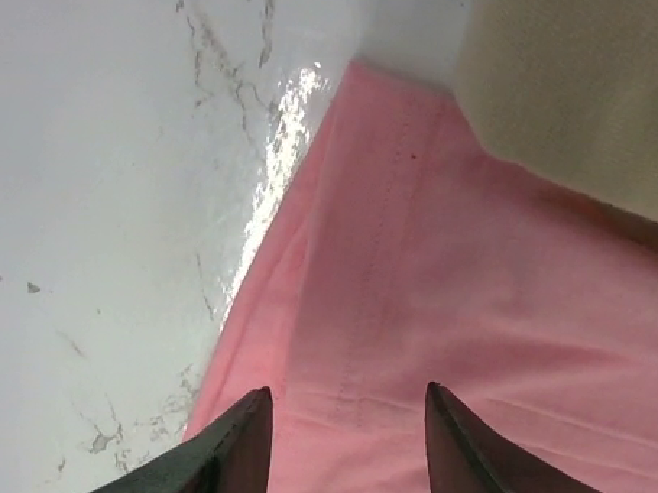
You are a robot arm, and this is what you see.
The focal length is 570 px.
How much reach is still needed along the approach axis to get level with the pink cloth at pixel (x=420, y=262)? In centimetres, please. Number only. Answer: 3.4
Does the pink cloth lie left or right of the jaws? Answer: right
